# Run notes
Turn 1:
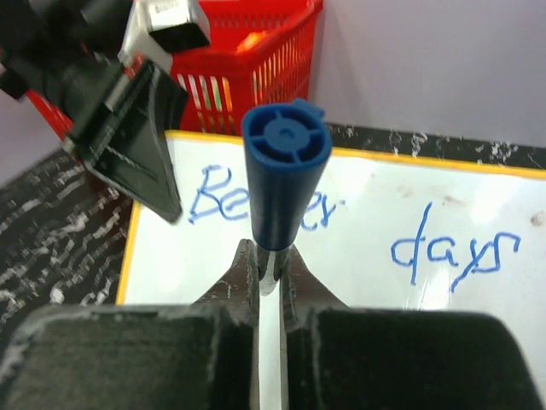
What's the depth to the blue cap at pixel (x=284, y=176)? 2.0 inches
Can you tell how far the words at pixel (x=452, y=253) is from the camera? 8.9 inches
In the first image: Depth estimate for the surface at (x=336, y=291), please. 9.3 inches
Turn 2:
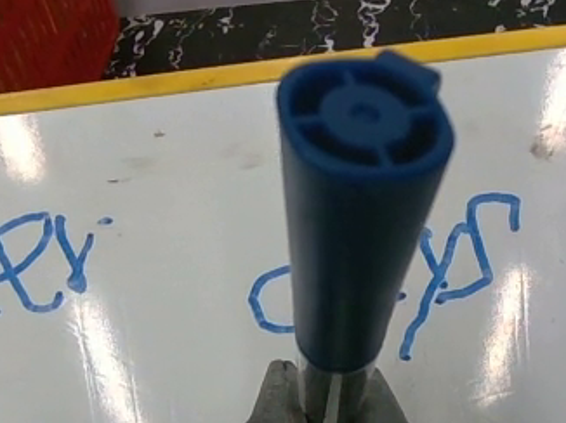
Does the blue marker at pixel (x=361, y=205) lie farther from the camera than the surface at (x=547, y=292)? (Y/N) N
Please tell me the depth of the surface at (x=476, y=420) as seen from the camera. 7.4 inches
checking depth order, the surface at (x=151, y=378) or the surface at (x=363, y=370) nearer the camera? the surface at (x=363, y=370)
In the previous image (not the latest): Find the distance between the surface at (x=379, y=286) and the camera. 9.2 inches
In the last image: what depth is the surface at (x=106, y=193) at 8.0 inches
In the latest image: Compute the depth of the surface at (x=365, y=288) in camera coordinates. 2.6 inches
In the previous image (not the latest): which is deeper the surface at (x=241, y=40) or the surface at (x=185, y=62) the surface at (x=241, y=40)
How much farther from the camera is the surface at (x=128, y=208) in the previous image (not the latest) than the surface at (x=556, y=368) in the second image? 14.2 inches
